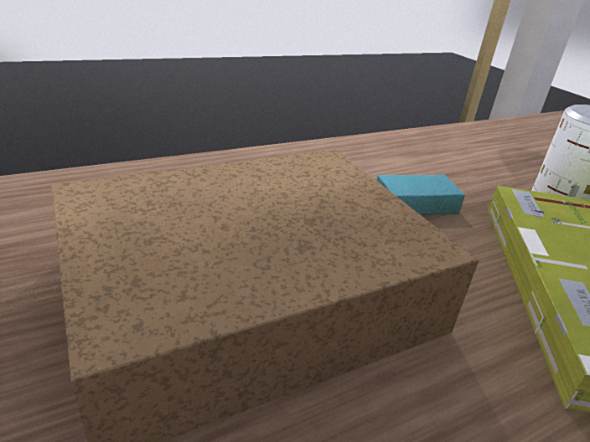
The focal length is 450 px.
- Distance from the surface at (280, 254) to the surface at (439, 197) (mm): 246
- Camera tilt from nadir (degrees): 58
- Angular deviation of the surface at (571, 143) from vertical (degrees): 0
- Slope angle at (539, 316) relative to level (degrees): 90
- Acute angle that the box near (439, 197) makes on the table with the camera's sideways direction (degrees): 11
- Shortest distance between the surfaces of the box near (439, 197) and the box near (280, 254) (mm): 55
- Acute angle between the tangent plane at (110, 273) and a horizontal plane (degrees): 0
